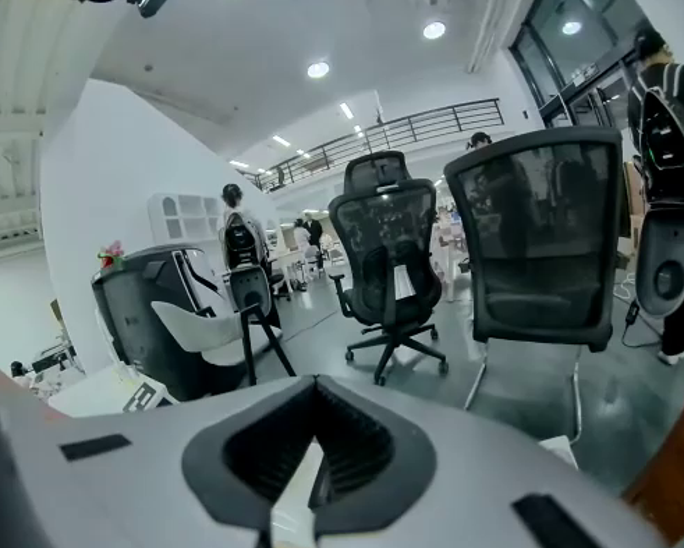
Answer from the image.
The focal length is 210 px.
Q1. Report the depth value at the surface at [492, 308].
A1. 651mm.

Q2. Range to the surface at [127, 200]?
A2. 1643mm.

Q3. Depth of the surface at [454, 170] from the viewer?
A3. 535mm.

